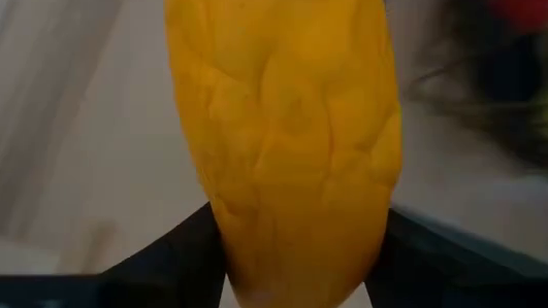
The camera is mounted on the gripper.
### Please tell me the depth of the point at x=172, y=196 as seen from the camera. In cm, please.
20.3 cm.

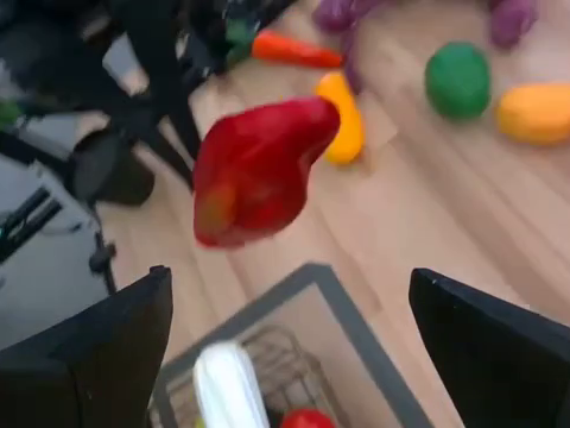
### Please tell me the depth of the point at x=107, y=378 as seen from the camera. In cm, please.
6.7 cm.

